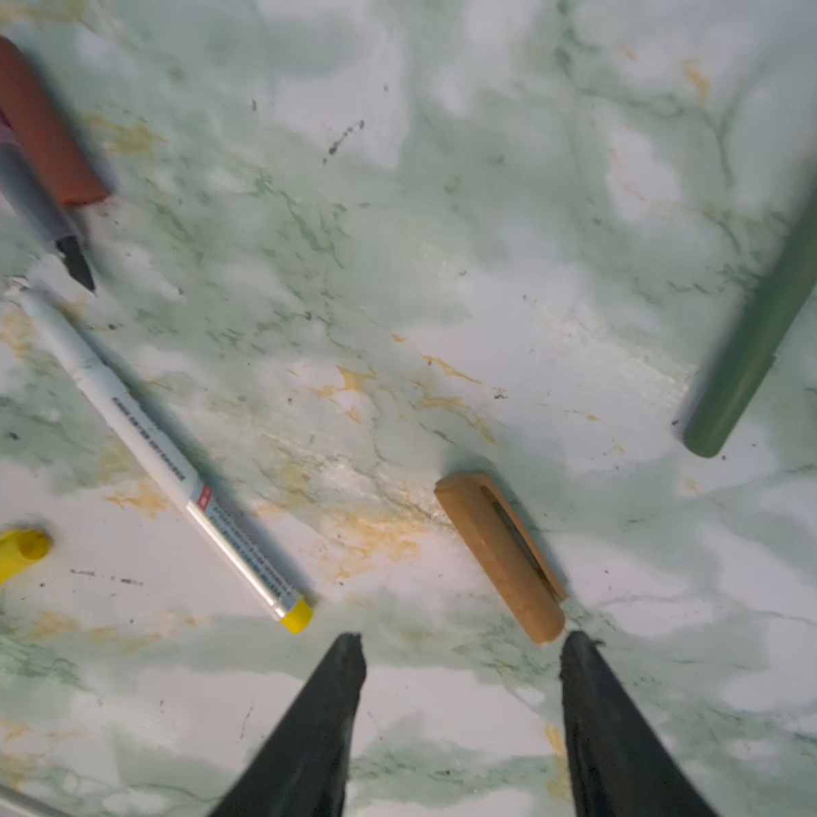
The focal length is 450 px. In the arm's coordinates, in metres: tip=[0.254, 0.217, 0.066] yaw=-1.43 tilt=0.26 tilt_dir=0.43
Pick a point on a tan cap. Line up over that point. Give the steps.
Tan cap: at (500, 555)
Going straight down, the gripper lands at: (464, 542)
Offset right in the image: about 0.011 m
Offset up in the image: about -0.004 m
Image right, in the arm's axes = (cos(yaw), sin(yaw)) = (cos(-1.43), sin(-1.43)) = (0.140, -0.990)
Image up, in the arm's axes = (-sin(yaw), cos(yaw)) = (0.990, 0.140)
Move = offset right * image right + offset up * image up = 0.011 * (0.140, -0.990) + (-0.004) * (0.990, 0.140) = (-0.002, -0.011) m
Target = tip + move = (0.254, 0.217) + (-0.002, -0.011) = (0.252, 0.206) m
Distance to move = sqrt((-0.002)^2 + (-0.011)^2) = 0.011 m
Lined up to begin with (within 0.02 m)? 0.011 < 0.02, so yes
